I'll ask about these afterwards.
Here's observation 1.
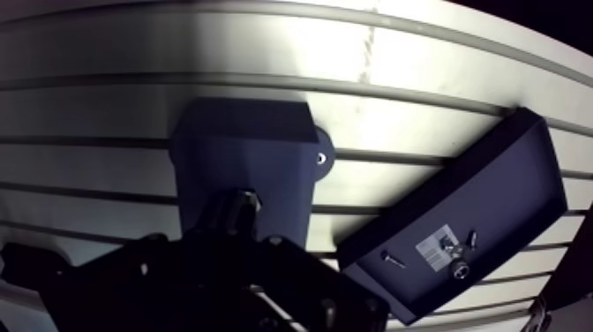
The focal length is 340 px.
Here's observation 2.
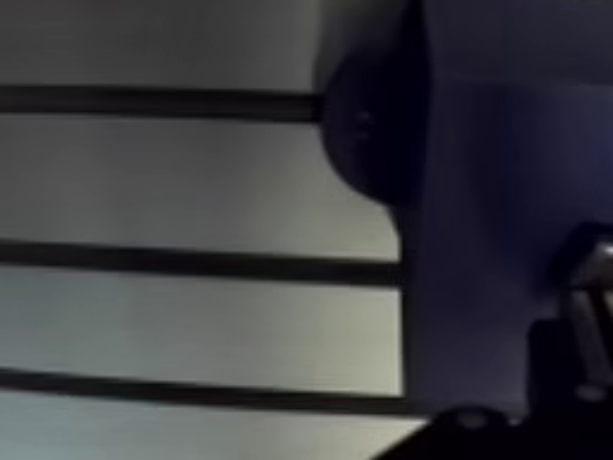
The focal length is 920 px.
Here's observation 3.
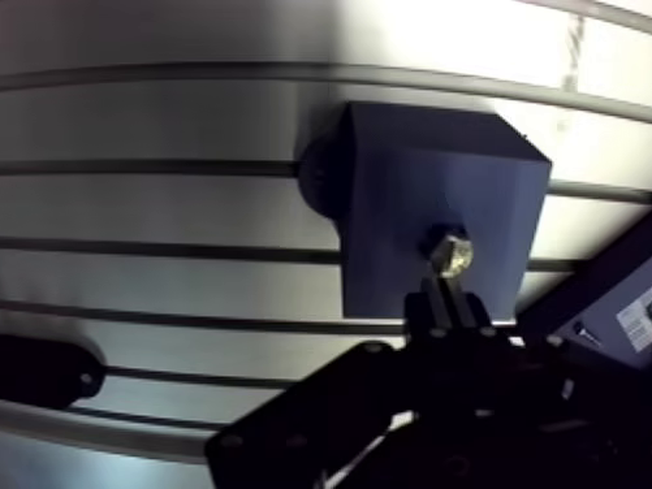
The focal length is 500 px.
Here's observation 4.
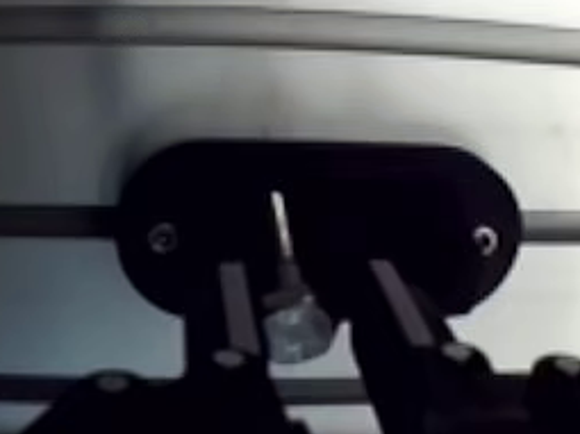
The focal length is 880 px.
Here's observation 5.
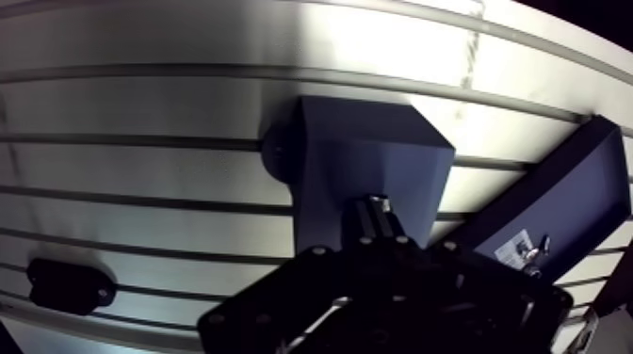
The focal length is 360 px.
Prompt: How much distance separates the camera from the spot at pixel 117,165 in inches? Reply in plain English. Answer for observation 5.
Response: The spot at pixel 117,165 is at a depth of 9.4 in.

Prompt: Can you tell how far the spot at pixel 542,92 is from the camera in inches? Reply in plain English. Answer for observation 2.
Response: The depth of the spot at pixel 542,92 is 6.3 in.

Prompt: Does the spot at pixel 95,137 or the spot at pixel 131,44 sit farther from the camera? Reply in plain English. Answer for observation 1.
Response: As for the spot at pixel 95,137 and the spot at pixel 131,44, the farther away is the spot at pixel 95,137.

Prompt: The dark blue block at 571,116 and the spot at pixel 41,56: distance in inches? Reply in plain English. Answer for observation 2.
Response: Straight-line distance, the dark blue block at 571,116 to the spot at pixel 41,56: 5.7 in.

